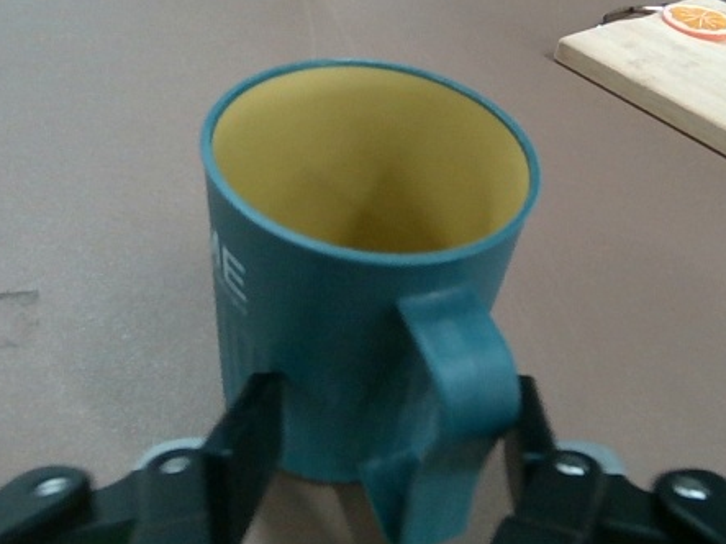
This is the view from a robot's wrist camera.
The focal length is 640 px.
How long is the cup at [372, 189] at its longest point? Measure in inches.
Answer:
about 4.5 inches
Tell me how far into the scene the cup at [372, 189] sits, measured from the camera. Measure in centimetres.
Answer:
about 19.3 centimetres
